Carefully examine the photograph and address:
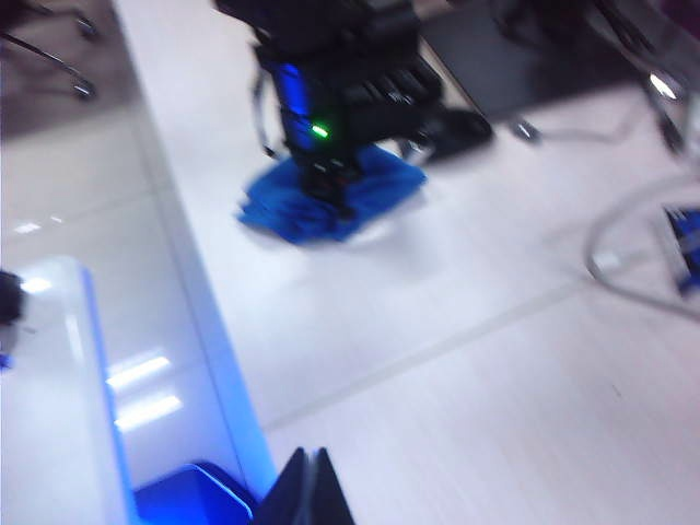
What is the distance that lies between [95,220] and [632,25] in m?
1.532

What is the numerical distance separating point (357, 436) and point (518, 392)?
0.479 feet

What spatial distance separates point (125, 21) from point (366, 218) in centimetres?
52.3

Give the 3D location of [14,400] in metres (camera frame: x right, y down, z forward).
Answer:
(-0.302, 0.124, 0.440)

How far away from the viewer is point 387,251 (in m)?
0.518

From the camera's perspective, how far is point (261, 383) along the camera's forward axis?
44.5cm

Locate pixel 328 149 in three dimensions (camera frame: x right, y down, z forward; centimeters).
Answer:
(-2.3, -9.4, 42.0)

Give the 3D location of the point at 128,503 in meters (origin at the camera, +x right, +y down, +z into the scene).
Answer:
(-0.187, 0.199, 0.410)

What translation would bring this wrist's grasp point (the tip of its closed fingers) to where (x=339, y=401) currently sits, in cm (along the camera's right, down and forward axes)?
(-0.6, 8.6, 34.0)

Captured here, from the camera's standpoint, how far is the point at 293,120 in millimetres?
398

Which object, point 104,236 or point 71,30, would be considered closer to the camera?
point 104,236

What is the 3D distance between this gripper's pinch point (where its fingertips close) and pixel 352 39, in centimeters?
32.5

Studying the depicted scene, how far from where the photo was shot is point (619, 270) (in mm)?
495

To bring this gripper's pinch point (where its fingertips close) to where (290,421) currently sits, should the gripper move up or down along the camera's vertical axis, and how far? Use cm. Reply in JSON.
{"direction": "down", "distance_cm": 10.1}

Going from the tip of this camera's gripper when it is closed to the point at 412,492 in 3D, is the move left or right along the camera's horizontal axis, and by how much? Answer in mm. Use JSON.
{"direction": "right", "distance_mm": 54}

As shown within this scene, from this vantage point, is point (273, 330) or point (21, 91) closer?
point (273, 330)

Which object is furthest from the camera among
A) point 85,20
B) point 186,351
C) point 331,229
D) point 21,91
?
point 85,20

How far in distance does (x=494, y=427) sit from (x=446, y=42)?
511 millimetres

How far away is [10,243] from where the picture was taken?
1.554 m

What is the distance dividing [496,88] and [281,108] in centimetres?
34.7

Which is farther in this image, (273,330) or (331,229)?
(331,229)

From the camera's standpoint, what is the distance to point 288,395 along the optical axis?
0.439 meters

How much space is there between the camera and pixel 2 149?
177.8 centimetres

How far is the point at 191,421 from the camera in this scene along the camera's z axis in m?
1.248

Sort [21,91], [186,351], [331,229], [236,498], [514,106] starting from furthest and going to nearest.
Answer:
[21,91], [186,351], [236,498], [514,106], [331,229]

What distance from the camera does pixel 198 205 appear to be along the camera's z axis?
556 mm

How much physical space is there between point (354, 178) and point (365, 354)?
0.162 metres
